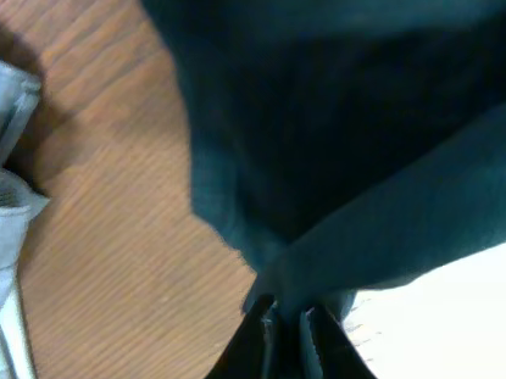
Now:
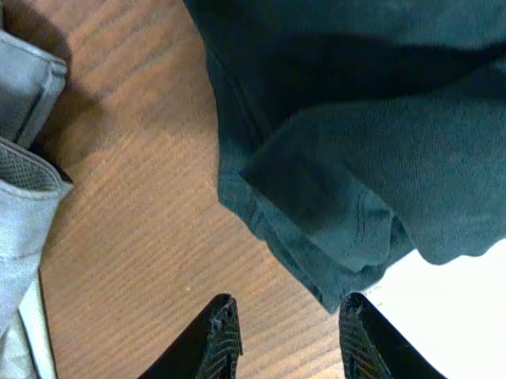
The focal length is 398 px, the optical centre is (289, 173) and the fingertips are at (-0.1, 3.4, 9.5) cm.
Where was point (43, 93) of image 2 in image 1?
[15, 110]
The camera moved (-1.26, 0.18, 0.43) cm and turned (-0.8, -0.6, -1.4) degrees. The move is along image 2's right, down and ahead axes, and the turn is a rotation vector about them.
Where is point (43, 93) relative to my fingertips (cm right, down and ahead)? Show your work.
Match in image 1: (15, 110)
Lens distortion: small
Corrected for the turn = (15, 110) rotated by (0.8, 0.6, 1.4) degrees = (22, 98)
Parallax in x = 22 - 43 = -21 px
Pixels from centre = 22 - 289 = -267 px
Depth = (focal length * move right - pixels from centre * move ahead) / parallax = (398 * (-1.26) - (-267) * 0.43) / (-21) = (-501.48 - (-114.81)) / (-21) = -386.67 / (-21) = 18.4 cm
Right of the camera: about -11.5 cm
Down from the camera: about -3.8 cm
From the fingertips = (right, down, depth) - fingertips = (-11.5, -3.8, 18.4) - (-0.1, 3.4, 9.5) = (-11.4, -7.2, 8.9) cm
Between the fingers? no
